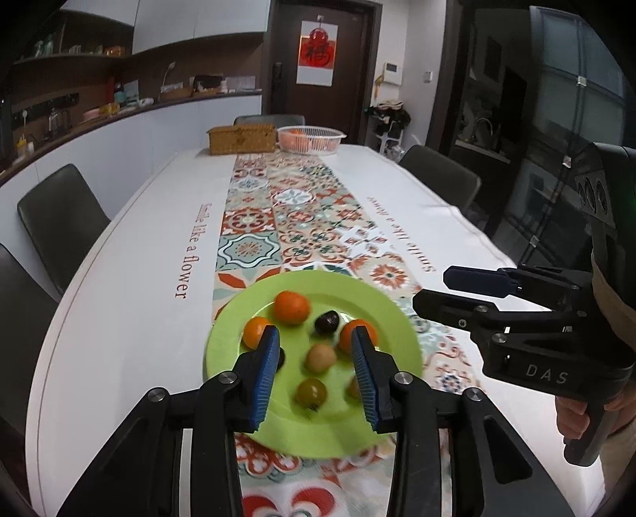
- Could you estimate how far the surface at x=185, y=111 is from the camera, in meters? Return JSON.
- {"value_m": 1.287}
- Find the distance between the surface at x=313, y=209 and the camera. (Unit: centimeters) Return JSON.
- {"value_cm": 48.5}
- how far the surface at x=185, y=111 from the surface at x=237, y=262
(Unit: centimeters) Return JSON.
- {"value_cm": 166.8}
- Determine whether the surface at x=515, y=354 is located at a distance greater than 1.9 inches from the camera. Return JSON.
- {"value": true}
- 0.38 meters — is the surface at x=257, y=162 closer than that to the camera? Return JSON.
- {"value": false}
